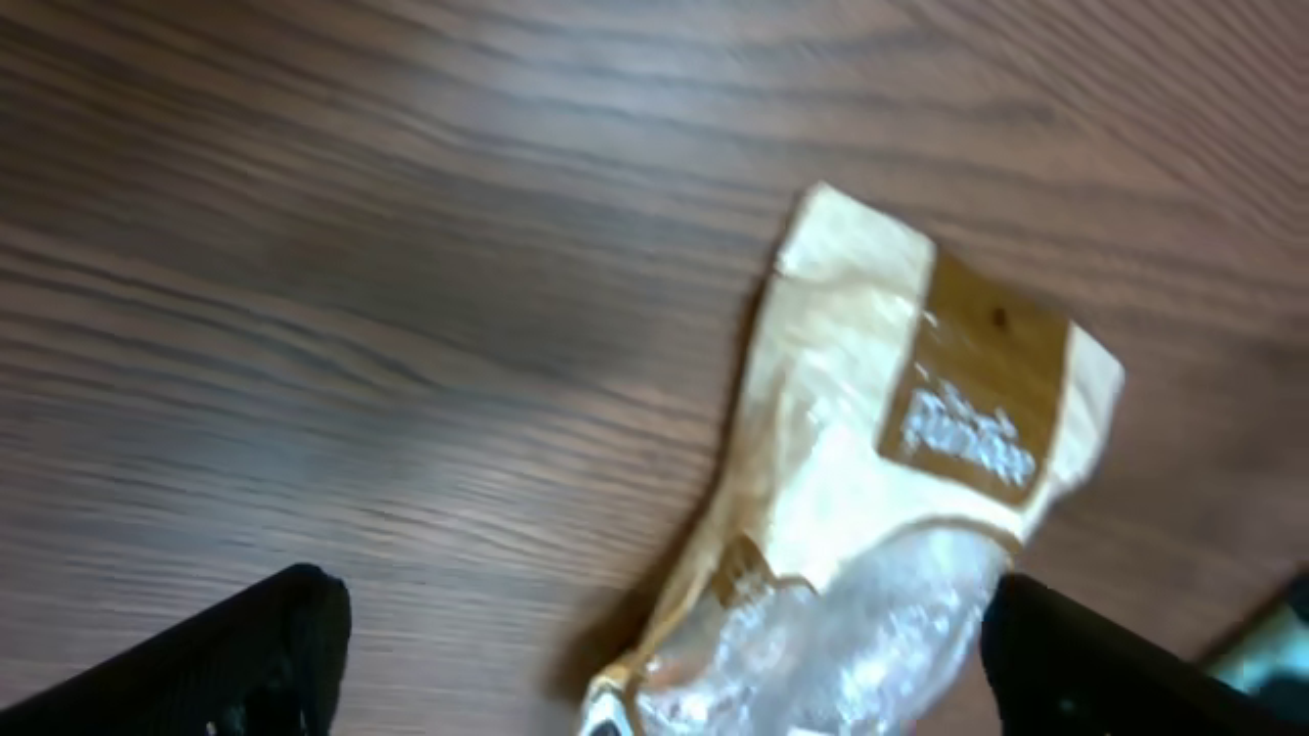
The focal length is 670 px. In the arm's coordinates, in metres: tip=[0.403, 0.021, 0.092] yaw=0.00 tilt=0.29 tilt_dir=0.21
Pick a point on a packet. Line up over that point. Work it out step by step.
Packet: pixel (929, 391)
Where the gripper would land: (553, 355)
Error right in the picture ≈ 0.106 m
Error up in the picture ≈ -0.013 m
Picture right, in the arm's axes = (cos(yaw), sin(yaw)) = (cos(0.00), sin(0.00)) = (1.000, 0.000)
Picture up, in the arm's axes = (-sin(yaw), cos(yaw)) = (0.000, 1.000)
Move = error right × picture right + error up × picture up = 0.106 × (1.000, 0.000) + (-0.013) × (0.000, 1.000) = (0.106, -0.013) m
New position = tip + move = (0.403, 0.021) + (0.106, -0.013) = (0.509, 0.008) m
Length of the move = √(0.106² + (-0.013)²) = 0.107 m
Lined up before the move (within 0.02 m)? 0.107 ≥ 0.02, so no
